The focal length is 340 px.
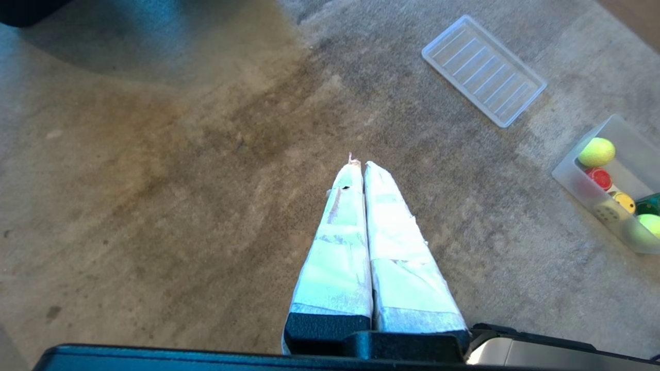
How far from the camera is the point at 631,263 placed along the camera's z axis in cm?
72.4

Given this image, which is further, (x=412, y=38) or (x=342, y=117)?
(x=412, y=38)

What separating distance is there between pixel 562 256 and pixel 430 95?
0.459 meters

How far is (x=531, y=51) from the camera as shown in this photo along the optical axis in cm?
85.7

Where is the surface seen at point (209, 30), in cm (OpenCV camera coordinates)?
(-28.2, -37.8, 78.2)

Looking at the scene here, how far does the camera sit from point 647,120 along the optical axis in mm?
833

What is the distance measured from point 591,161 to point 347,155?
0.544m

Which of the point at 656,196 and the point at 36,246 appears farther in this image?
the point at 656,196

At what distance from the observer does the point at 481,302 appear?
671 millimetres

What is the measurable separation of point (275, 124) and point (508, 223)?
0.549 metres

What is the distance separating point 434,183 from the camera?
73.0cm

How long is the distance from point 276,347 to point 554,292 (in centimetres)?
57.6

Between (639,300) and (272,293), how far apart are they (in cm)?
76.9

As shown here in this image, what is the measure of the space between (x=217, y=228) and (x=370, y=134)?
38.0 centimetres

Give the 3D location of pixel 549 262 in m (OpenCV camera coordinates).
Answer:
(0.469, 0.151, 0.706)

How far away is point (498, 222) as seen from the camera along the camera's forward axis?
2.360 ft

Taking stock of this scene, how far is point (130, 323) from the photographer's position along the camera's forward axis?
1.974 ft

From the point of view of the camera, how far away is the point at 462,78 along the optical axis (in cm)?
80.9

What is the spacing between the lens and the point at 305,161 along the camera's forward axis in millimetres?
716

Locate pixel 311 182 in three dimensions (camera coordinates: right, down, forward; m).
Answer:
(-0.037, -0.019, 0.704)

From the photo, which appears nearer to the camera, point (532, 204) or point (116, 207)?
point (116, 207)

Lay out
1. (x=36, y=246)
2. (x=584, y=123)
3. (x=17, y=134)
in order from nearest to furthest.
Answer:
1. (x=36, y=246)
2. (x=17, y=134)
3. (x=584, y=123)

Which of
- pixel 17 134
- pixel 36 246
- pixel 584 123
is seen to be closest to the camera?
pixel 36 246
